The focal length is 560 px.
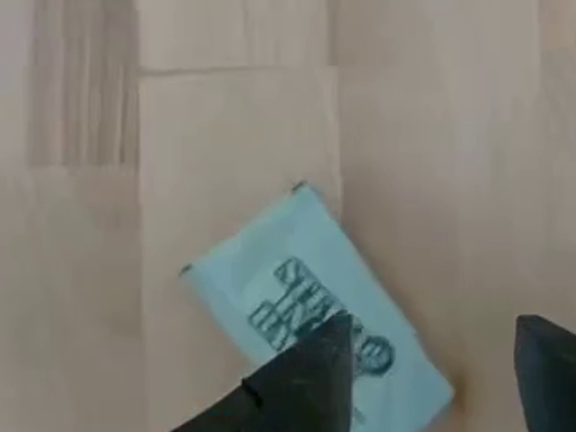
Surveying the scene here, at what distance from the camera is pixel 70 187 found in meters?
0.141

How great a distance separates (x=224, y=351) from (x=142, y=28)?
7.8 cm

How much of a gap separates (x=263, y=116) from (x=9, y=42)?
0.208 feet

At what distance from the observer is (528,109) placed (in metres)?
0.122

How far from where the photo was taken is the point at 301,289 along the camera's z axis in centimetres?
12.7

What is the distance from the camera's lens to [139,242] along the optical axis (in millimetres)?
137

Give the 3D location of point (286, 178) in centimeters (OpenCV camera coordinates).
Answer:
(0.0, -0.8, 13.1)

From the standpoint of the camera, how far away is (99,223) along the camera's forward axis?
0.139 metres

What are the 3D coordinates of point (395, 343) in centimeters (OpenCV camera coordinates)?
(2.4, 2.9, 12.4)

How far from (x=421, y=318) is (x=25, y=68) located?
11.0cm

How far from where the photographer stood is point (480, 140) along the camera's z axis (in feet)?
0.405

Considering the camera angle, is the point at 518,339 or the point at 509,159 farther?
the point at 509,159

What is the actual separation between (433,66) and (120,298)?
0.295ft

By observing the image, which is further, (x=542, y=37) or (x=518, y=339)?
(x=542, y=37)

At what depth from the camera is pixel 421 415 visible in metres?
0.122

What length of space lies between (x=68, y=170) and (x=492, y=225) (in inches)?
3.91

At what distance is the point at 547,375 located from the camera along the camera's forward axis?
0.082 meters

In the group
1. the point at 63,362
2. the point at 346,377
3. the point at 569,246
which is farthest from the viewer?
the point at 63,362

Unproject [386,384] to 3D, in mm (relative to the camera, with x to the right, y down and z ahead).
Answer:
(22, 38, 123)

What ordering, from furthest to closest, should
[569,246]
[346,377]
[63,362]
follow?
[63,362] → [569,246] → [346,377]

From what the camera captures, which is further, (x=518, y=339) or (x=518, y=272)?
(x=518, y=272)

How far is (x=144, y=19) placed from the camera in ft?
0.458
